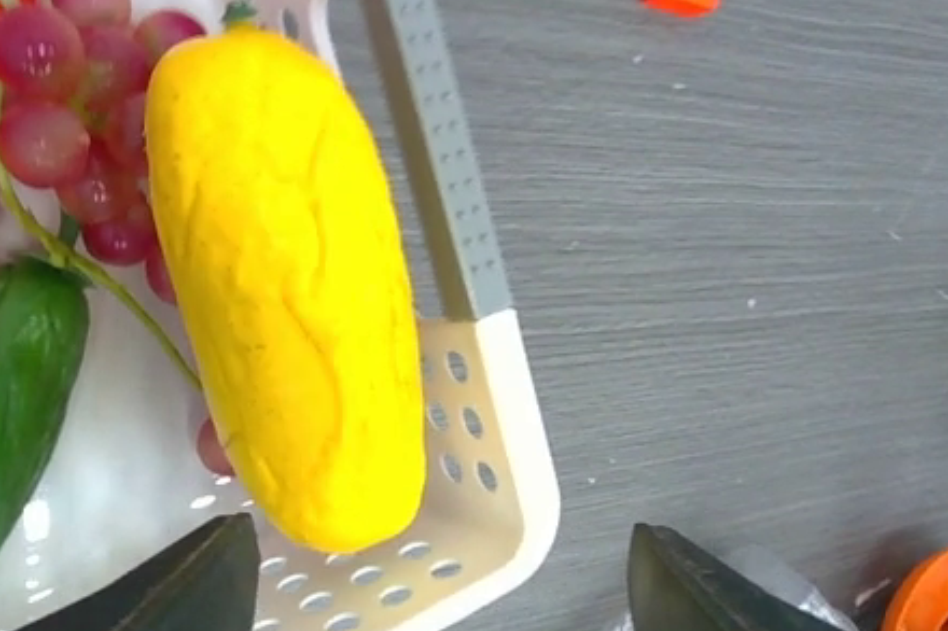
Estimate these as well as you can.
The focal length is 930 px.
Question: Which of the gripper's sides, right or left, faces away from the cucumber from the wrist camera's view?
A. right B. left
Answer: A. right

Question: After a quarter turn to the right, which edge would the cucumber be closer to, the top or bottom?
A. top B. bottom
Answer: A. top

